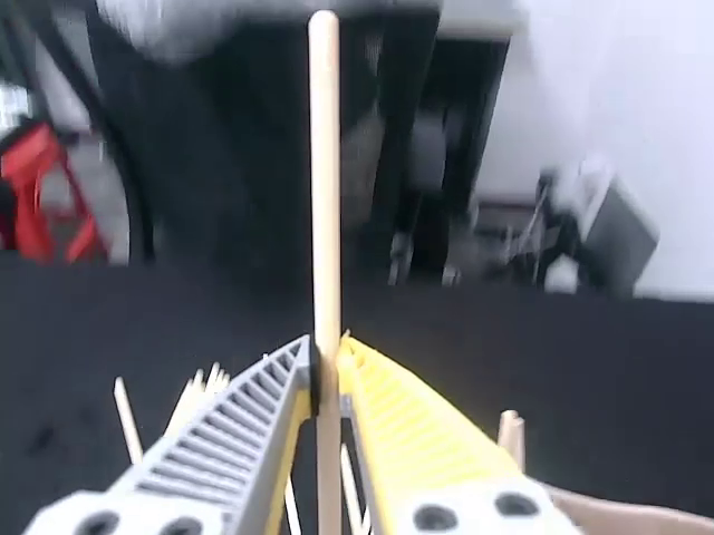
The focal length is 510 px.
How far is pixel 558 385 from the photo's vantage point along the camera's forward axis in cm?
42.9

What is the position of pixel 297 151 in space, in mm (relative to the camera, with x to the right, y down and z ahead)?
(-58, -136, 624)

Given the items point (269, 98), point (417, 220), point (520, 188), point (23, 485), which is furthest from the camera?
point (520, 188)

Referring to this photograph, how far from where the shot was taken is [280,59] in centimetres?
54.1

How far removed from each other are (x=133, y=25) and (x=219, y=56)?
10.9cm

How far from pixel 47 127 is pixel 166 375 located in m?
1.356

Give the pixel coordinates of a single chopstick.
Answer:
(325, 167)

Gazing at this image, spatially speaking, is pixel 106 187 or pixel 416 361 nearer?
pixel 416 361

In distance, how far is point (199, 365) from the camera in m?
0.428

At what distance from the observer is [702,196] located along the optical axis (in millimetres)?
1053

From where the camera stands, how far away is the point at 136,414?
39.0 centimetres

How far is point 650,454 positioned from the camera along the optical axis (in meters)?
0.383

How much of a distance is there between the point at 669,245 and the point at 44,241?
1624mm

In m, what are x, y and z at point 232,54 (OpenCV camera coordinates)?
(-0.117, -0.217, 0.533)

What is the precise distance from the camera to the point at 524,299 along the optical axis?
0.508 m

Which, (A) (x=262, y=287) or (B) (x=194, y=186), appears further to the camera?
(B) (x=194, y=186)

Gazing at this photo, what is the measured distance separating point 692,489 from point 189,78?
0.589 m

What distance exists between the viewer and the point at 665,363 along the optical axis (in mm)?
452
